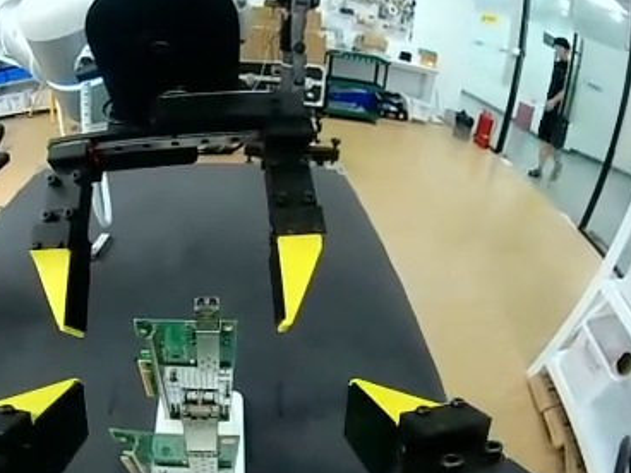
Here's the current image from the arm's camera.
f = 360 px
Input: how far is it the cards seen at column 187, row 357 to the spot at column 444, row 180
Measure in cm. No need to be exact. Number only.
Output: 282
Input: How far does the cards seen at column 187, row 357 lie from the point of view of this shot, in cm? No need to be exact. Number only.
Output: 22
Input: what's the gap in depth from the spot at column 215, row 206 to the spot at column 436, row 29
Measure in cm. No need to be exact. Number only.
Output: 317
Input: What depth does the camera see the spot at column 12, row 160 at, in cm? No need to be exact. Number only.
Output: 224
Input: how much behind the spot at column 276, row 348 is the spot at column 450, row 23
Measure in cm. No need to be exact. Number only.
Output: 333
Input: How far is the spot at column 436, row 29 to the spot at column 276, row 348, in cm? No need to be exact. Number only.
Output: 457
